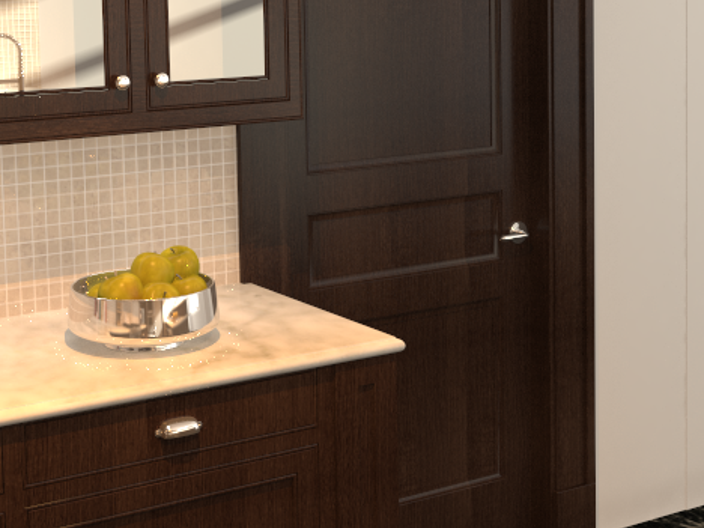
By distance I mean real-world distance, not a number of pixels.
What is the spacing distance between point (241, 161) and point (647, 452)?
1711 mm

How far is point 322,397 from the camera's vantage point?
276 cm

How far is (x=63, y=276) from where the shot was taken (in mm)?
3034

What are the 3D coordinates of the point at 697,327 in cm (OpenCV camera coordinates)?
(104, 18, 427)

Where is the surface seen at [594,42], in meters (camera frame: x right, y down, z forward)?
(0.69, -0.63, 3.85)

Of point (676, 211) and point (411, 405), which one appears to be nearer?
point (411, 405)

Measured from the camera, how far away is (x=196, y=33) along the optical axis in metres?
2.79

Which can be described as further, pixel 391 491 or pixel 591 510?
pixel 591 510

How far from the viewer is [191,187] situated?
3183 mm

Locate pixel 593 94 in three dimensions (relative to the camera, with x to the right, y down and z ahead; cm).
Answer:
(68, -49, 385)

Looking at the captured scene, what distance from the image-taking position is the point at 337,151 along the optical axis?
3524mm

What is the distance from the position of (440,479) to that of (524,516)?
337 mm

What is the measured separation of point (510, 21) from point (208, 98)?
124cm

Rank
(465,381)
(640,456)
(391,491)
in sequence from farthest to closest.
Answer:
1. (640,456)
2. (465,381)
3. (391,491)

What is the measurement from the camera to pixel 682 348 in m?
4.25

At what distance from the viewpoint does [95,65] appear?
267cm

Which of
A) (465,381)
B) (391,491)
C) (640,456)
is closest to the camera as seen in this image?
(391,491)

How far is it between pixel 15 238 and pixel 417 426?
4.50ft

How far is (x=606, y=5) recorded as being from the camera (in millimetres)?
3856

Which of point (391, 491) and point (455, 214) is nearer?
point (391, 491)

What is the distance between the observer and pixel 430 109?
3.68m

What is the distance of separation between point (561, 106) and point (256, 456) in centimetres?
159

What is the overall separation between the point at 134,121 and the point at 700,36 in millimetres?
2045
